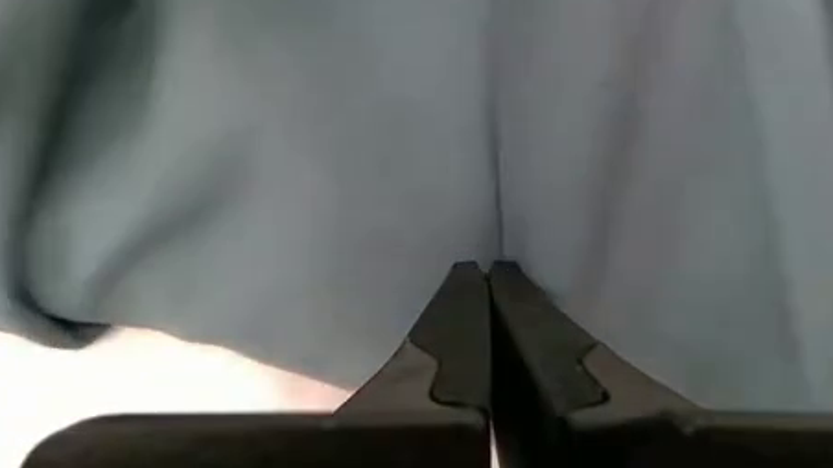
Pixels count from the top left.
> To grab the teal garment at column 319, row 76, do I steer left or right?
Left.
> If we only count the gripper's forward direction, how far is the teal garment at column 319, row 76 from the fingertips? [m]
0.034 metres.
